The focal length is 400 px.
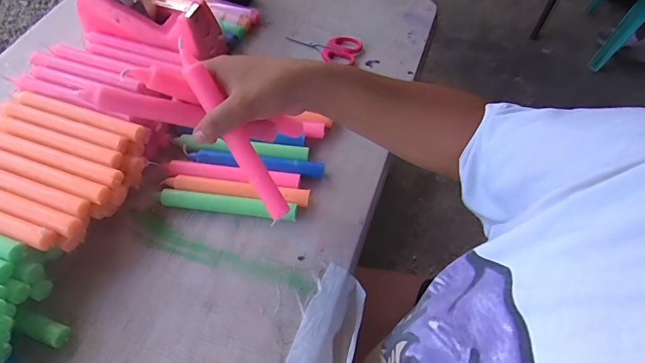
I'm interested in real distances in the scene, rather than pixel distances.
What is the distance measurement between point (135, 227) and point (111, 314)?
96mm

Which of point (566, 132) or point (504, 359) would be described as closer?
point (504, 359)

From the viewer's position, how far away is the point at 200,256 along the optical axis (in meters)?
0.427

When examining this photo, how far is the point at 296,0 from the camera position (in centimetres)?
61.7

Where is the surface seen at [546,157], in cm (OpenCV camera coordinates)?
(16.6, -1.8, 30.1)

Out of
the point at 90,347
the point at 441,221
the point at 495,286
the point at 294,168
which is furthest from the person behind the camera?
the point at 441,221

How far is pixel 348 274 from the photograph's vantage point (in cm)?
43.3

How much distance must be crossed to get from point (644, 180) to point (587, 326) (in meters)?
0.084

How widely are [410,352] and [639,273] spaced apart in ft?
0.633

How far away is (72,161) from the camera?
0.409 meters

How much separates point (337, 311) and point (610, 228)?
10.49 inches

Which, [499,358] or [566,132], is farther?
[566,132]

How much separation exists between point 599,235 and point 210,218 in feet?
1.175

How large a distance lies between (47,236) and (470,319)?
1.215 ft

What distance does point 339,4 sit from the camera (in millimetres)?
636

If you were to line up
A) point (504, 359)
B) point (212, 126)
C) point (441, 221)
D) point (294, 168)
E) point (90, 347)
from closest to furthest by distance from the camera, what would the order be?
point (504, 359) → point (212, 126) → point (90, 347) → point (294, 168) → point (441, 221)

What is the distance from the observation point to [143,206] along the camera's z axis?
17.99 inches

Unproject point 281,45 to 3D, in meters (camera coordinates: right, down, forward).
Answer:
(-0.063, -0.206, 0.608)

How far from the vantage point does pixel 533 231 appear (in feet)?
0.884

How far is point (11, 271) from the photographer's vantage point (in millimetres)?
357

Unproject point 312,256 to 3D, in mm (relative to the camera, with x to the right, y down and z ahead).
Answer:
(-11, 80, 434)

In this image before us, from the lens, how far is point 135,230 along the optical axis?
44.2 centimetres

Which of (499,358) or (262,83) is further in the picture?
(262,83)
